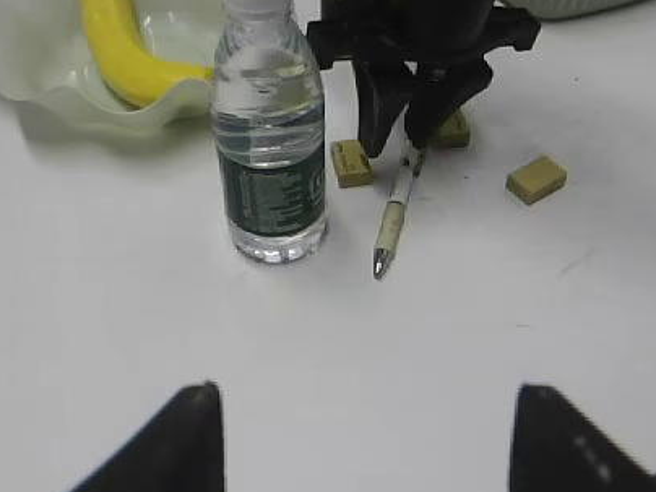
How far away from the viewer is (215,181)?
1.655 feet

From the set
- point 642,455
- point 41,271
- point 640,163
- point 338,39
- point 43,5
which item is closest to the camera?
point 642,455

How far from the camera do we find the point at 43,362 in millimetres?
414

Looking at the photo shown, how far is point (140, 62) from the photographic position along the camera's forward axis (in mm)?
529

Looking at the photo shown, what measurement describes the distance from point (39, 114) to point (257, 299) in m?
0.222

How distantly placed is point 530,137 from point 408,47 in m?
0.160

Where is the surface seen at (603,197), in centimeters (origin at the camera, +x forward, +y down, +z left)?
(49.4, -3.0, -17.1)

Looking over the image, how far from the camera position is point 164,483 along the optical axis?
90mm

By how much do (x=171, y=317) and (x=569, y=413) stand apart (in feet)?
1.140

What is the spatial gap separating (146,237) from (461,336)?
191 mm

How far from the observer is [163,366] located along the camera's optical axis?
41.2 cm

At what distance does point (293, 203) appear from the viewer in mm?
420

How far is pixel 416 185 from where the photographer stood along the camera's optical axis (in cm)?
50.1

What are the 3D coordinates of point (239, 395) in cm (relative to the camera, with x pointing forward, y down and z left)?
(40.1, 7.4, 4.4)

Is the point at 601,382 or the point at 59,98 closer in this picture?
the point at 601,382

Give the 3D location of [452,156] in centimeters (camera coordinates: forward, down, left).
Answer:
(51.9, -5.9, -8.1)

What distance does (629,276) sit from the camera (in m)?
0.451

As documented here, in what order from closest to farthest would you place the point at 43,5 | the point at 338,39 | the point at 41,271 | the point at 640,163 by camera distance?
the point at 338,39
the point at 41,271
the point at 640,163
the point at 43,5

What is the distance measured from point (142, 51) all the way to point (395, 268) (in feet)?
0.771

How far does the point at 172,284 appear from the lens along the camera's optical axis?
1.469 feet

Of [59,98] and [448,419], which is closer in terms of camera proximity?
[448,419]

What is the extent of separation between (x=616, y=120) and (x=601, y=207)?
0.290 feet
